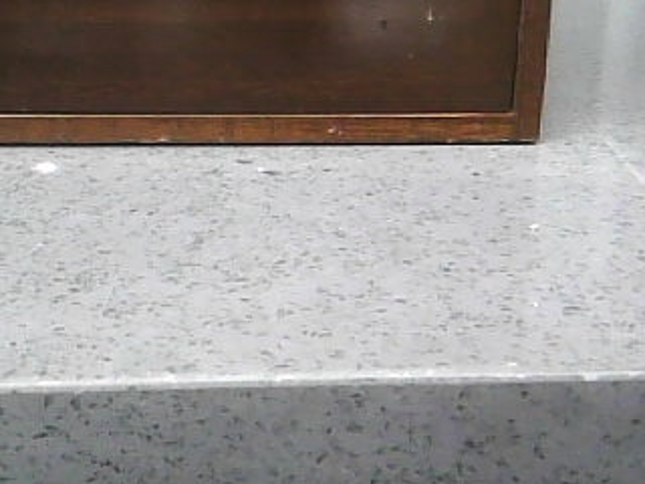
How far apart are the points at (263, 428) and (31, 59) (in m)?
0.216
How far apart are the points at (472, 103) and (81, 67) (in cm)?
16.2
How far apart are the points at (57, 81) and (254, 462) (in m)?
0.211
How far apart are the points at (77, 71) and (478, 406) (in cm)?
23.4
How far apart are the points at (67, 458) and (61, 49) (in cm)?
20.0
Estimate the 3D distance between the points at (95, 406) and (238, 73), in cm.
19.1
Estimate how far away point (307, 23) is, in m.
0.402
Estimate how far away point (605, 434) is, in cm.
26.6
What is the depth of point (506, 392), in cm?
26.0
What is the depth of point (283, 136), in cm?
42.0
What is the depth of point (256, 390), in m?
0.259
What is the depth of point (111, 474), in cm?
26.6
